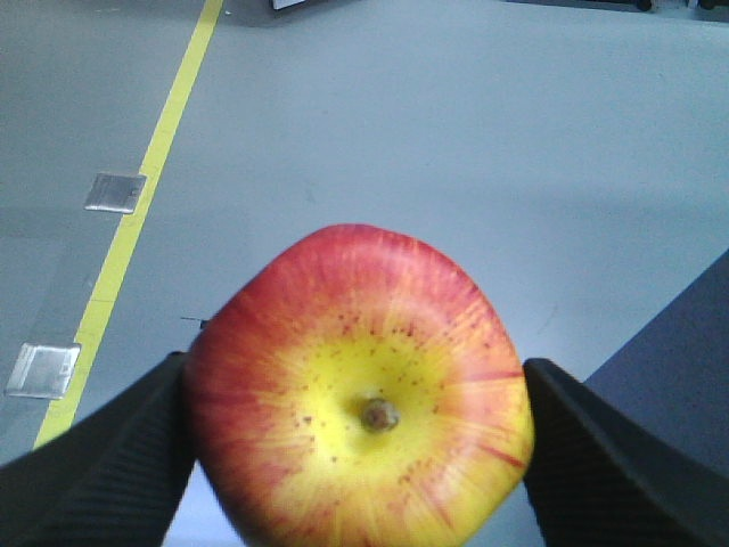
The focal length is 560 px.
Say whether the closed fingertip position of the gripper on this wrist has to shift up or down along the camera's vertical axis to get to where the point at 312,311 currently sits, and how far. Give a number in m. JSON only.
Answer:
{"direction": "up", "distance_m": 0.019}

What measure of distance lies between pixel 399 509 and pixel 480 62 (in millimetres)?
1689

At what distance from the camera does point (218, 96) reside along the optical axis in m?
1.553

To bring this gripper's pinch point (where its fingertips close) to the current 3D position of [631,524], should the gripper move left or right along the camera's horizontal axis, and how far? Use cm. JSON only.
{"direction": "right", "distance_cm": 3.7}

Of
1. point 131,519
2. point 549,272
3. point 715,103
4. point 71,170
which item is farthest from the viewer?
point 715,103

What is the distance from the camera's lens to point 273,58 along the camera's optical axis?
1635 mm

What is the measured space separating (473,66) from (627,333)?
2.841 feet

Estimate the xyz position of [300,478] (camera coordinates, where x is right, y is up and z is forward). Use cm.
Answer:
(-1.1, -4.0, 10.2)

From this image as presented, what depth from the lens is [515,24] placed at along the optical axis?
1.730 metres

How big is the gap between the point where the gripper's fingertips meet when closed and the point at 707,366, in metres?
0.651

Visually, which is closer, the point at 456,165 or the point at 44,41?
the point at 456,165

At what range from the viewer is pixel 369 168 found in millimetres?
1428

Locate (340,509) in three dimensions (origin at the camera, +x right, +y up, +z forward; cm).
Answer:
(-0.4, -4.5, 9.9)

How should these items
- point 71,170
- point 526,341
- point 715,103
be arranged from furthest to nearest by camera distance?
point 715,103
point 71,170
point 526,341

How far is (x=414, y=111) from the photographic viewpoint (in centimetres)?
153.4

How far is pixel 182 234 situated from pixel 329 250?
1270 millimetres

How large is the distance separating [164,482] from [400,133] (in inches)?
56.82

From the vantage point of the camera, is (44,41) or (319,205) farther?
(44,41)

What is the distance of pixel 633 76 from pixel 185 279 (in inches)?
53.19

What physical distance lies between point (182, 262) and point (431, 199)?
60.4 cm

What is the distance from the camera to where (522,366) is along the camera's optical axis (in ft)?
0.453

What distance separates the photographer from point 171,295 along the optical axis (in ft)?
4.038

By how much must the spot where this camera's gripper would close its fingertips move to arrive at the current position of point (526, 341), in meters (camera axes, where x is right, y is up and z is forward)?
(0.346, -0.151, 1.067)

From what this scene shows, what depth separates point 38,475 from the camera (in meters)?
0.073

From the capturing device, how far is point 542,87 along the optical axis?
5.211 feet

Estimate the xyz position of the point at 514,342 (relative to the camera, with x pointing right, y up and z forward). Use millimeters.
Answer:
(320, -184, 1188)

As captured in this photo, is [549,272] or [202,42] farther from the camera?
[202,42]
